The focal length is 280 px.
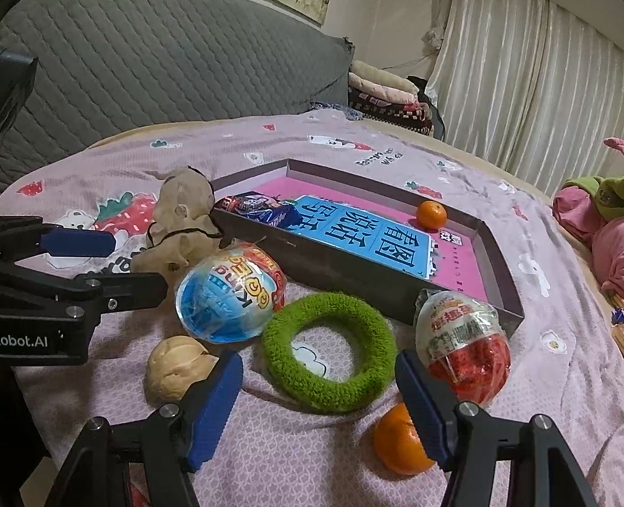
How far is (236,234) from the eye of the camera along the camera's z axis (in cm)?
21.0

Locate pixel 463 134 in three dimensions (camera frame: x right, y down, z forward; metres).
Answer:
(1.467, -1.219, 2.258)

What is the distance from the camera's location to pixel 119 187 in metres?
0.30

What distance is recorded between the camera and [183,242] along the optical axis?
14.6cm

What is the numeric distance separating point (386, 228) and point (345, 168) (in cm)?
24.6

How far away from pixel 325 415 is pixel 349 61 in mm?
2093

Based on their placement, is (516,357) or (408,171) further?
(408,171)

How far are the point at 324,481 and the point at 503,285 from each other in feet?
0.71

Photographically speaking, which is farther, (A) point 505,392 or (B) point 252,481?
(A) point 505,392

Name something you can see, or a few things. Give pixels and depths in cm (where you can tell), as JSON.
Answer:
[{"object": "blue egg", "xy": [229, 296], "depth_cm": 13.0}, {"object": "orange", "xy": [398, 440], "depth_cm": 9.8}, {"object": "snack packet", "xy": [261, 208], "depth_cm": 22.5}, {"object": "walnut", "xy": [176, 368], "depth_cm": 10.3}, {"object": "red egg", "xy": [463, 341], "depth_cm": 12.0}, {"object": "ring", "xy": [328, 350]}]

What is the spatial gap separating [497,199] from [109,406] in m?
0.77

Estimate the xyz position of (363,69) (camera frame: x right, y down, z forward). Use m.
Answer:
(0.354, -1.338, 1.643)

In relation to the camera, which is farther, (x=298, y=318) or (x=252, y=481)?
(x=298, y=318)

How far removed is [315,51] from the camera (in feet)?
4.09

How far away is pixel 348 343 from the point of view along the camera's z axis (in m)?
0.16

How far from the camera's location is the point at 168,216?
0.493 ft

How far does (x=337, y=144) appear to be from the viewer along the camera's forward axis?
64.9cm

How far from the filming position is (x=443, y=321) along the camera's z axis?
130 millimetres
